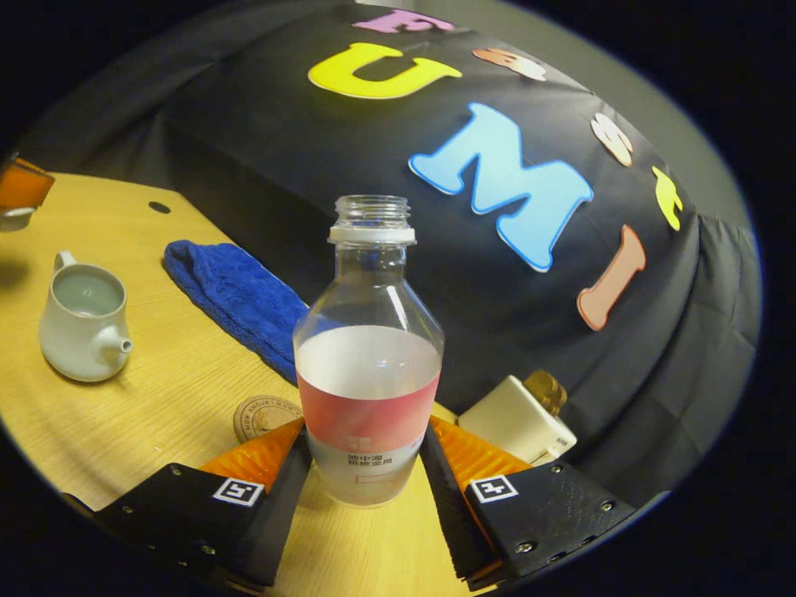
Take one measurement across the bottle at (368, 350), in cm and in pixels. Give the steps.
Actual span ≈ 5.2 cm
Edge pixels: (295, 358), (444, 342)
Span in the image = √((444 − 295)² + (358 − 342)²) = 150 px
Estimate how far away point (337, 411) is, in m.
0.080
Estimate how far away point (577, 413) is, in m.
0.441
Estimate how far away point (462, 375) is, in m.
0.490
